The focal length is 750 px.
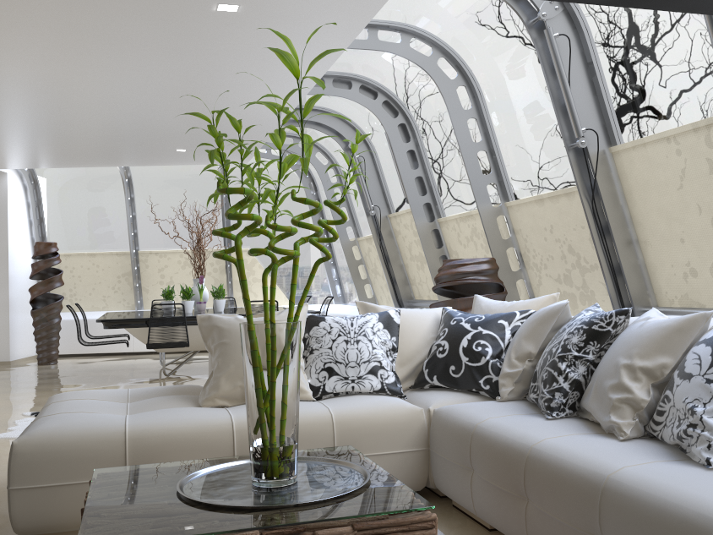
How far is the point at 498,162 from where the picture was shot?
654cm

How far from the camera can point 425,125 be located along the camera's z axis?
7.76 metres

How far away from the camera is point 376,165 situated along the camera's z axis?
9.40 metres

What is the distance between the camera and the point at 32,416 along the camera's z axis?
21.2 feet

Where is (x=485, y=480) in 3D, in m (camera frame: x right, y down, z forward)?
(0.51, 0.85, 2.99)

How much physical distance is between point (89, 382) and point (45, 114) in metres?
3.12

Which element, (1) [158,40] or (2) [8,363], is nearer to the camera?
(1) [158,40]

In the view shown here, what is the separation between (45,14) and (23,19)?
0.19 metres

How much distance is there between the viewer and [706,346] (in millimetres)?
2449

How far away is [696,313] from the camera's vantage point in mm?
2651

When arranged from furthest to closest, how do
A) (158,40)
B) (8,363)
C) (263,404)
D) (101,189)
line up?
1. (101,189)
2. (8,363)
3. (158,40)
4. (263,404)

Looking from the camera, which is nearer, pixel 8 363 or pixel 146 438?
pixel 146 438

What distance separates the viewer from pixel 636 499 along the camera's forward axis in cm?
212

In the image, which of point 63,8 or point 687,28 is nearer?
point 687,28

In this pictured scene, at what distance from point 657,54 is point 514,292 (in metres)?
2.65

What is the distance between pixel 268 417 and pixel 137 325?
620 centimetres

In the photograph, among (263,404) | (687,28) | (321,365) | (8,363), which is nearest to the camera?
(263,404)

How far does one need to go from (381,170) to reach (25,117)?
4.09 meters

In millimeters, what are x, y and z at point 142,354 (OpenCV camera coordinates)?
(-3551, 1442, 12439)

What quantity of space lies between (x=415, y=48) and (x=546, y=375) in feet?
14.2

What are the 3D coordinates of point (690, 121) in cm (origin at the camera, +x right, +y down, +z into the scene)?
(195, -85, 436)

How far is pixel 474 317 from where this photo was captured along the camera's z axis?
400 centimetres

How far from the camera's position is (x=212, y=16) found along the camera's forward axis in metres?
5.07
